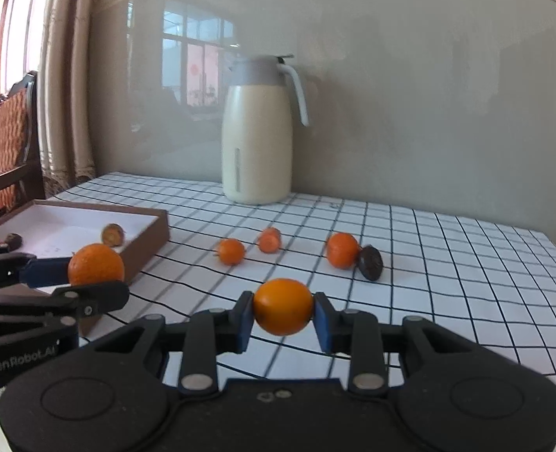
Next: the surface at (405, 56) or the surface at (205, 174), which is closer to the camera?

surface at (405, 56)

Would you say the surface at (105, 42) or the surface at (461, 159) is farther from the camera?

surface at (105, 42)

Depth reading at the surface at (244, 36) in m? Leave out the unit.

0.542

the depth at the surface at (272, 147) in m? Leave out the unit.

0.509

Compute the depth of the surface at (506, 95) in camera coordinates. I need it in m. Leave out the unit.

0.404

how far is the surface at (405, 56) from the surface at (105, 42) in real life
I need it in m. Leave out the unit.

0.841

